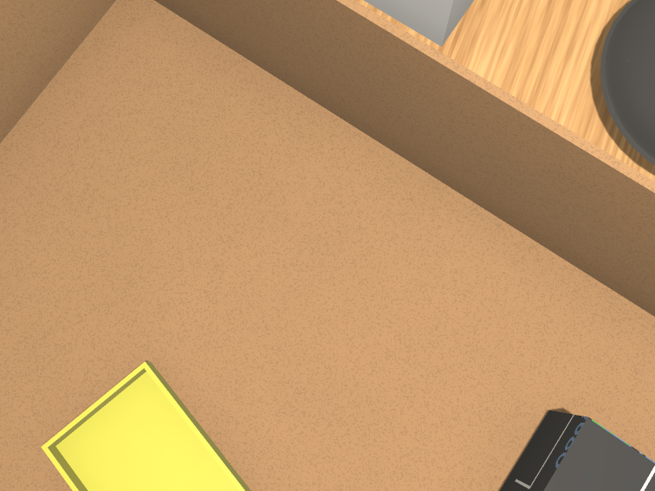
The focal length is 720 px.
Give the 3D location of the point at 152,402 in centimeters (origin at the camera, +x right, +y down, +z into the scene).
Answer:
(-12.4, 11.1, 50.7)

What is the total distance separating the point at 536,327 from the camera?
1.679 feet

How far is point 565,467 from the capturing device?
1.379 feet

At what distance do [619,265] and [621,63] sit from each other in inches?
6.70

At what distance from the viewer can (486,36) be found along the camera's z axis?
1.848 ft

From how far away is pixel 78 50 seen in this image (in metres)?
0.570

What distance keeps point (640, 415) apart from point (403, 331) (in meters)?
0.174

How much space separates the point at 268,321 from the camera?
0.519 metres

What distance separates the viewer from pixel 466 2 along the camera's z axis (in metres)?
0.546

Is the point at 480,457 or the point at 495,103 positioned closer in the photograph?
the point at 495,103

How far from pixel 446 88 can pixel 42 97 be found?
1.092 ft

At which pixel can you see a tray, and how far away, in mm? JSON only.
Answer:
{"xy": [144, 451], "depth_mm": 500}

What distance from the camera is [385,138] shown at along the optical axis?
1.730 ft

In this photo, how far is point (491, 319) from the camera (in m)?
0.514

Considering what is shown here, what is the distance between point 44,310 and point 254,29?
0.831 feet

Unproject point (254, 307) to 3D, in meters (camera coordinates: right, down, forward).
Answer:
(-0.053, 0.045, 0.522)
